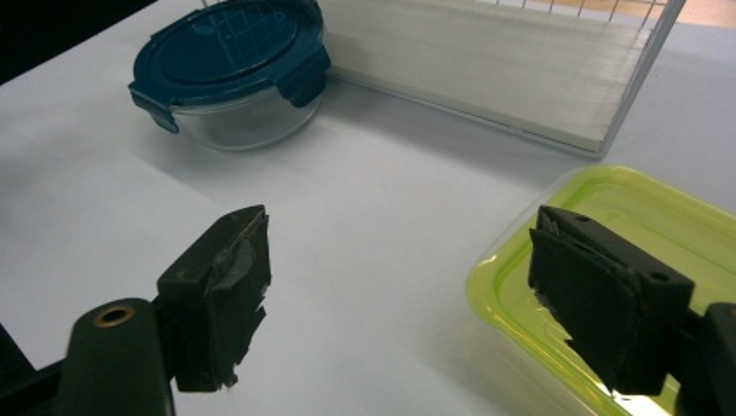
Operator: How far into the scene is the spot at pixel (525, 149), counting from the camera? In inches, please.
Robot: 10.6 in
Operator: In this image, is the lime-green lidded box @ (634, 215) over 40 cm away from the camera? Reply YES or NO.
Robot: NO
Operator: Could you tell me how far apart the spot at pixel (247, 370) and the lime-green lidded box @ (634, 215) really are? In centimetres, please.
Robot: 22.3 cm
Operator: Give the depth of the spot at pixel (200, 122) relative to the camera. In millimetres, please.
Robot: 290 mm
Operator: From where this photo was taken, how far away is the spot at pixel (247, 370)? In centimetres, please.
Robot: 20.1 cm
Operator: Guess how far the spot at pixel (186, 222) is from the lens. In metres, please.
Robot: 0.269 m
